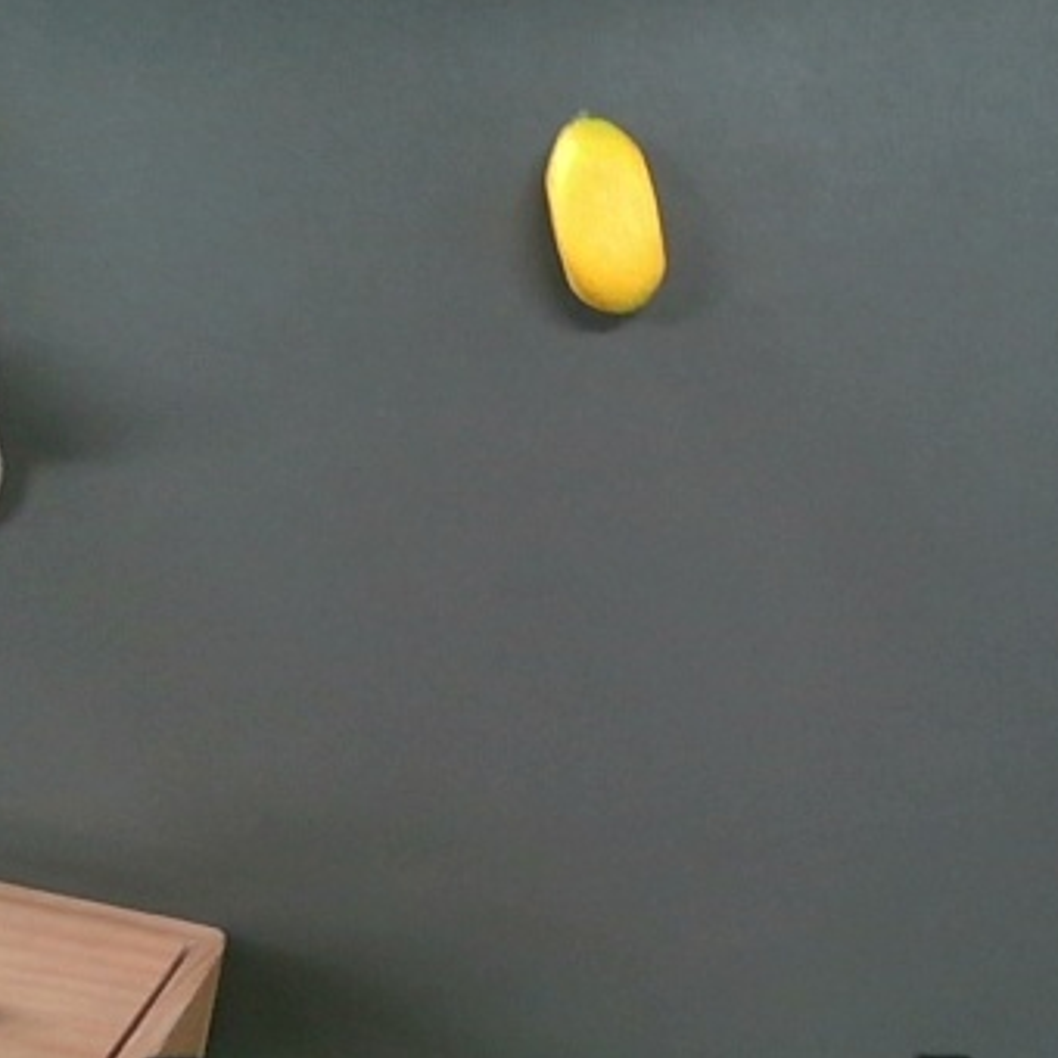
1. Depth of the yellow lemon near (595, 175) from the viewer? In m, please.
0.522 metres
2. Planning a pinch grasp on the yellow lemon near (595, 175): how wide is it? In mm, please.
50 millimetres
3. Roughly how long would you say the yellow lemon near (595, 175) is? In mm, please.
86 millimetres
